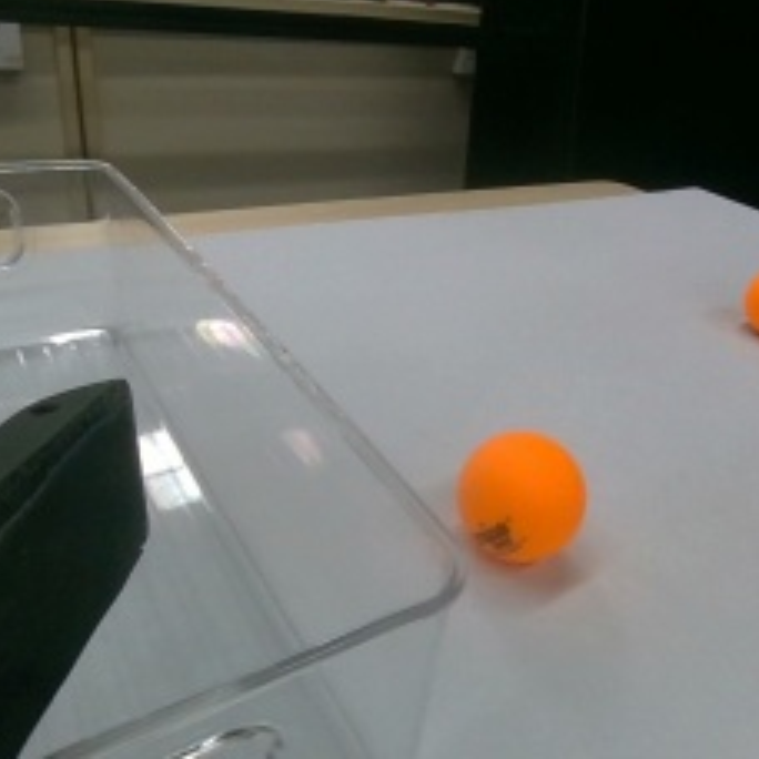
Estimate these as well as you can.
1. Estimate the orange ball at (524, 481)'s real width, not how big it looks in the image. Report lengths in mm.
37
